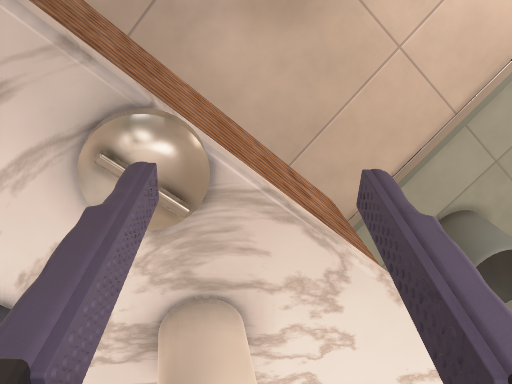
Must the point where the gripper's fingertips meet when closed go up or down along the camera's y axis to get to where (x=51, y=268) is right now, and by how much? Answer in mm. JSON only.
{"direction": "down", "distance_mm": 22}

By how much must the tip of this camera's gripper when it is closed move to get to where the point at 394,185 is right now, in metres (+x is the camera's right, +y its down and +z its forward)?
(0.049, 0.001, -0.017)

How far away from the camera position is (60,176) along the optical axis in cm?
28.8

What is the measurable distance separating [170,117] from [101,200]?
74mm

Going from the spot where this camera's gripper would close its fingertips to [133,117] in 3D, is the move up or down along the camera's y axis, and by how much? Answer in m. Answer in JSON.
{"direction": "up", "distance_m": 0.044}

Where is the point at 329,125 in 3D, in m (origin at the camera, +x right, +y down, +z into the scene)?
(0.229, -0.207, 1.293)

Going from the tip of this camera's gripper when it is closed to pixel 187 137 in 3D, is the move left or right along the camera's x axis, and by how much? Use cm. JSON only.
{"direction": "left", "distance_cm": 4.7}

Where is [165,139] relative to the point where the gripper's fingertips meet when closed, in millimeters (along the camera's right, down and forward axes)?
(-60, -31, 102)

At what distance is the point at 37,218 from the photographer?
299mm

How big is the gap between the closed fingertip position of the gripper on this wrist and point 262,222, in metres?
0.171

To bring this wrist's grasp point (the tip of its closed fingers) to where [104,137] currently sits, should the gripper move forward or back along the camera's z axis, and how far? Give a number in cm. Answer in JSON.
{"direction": "forward", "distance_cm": 9.5}

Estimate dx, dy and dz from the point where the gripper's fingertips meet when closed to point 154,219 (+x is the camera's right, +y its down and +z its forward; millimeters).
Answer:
(-74, 23, 127)

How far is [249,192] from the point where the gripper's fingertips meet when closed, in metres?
0.154

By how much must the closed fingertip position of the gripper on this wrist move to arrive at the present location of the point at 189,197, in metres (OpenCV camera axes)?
(-0.048, 0.007, 0.125)

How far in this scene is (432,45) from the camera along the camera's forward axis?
1.238 metres

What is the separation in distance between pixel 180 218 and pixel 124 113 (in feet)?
0.274

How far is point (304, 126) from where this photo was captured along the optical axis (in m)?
1.279

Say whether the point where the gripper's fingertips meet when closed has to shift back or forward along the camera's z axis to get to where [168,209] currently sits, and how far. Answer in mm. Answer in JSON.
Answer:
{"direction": "forward", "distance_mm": 125}

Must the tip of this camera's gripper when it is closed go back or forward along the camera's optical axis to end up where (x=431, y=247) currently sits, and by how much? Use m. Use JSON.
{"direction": "back", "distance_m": 0.054}

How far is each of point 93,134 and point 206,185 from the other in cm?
8.2
